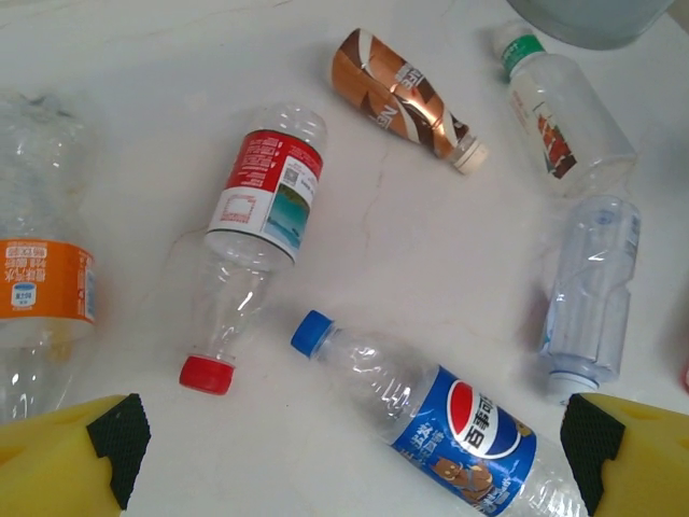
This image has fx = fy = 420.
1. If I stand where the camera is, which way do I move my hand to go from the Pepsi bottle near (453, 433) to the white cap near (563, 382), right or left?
right
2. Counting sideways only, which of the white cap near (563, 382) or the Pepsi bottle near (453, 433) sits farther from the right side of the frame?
the Pepsi bottle
